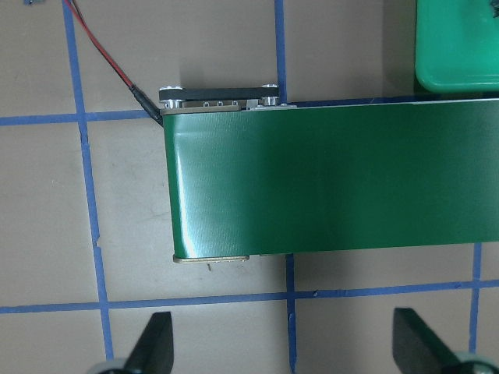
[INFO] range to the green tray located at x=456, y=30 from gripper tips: 16 in
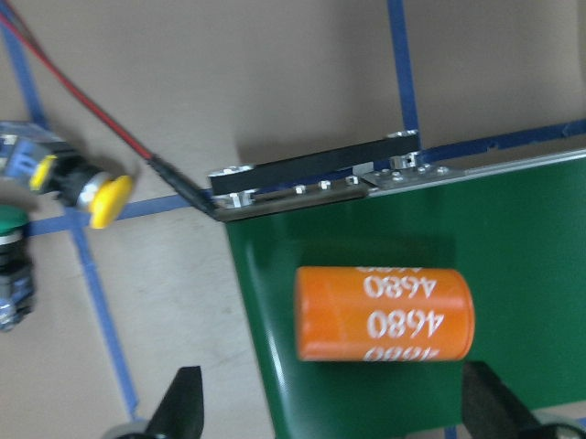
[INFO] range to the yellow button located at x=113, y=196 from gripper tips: 7 in
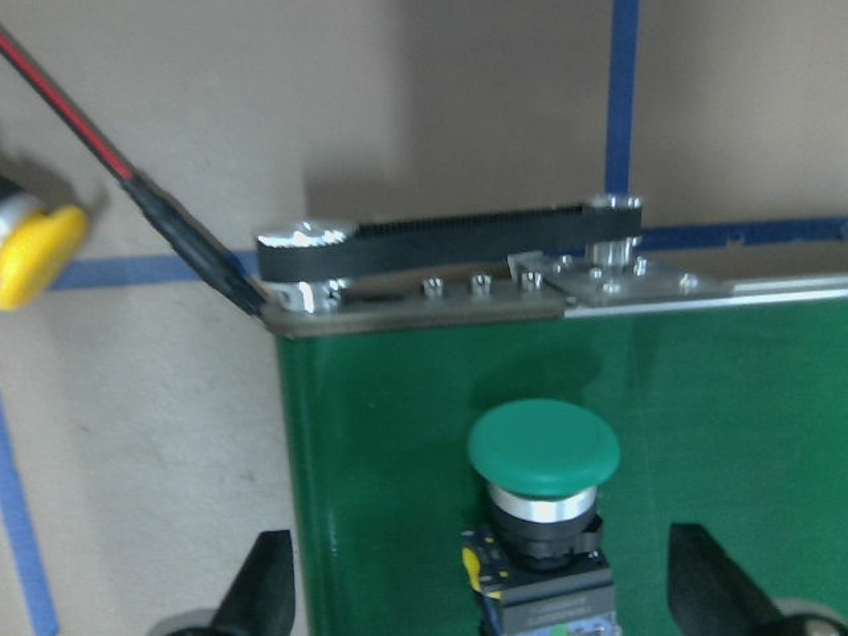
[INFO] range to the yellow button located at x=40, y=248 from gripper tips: 7 in
